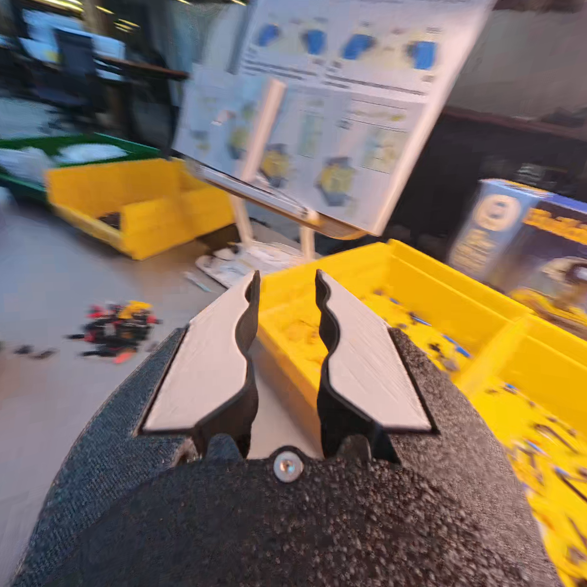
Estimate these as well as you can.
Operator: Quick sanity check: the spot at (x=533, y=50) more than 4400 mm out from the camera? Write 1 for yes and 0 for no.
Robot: 0
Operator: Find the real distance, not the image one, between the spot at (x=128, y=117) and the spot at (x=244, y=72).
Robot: 428.5 cm
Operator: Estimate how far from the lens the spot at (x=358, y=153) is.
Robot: 28.6 cm
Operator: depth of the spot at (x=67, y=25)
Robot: 362.0 cm
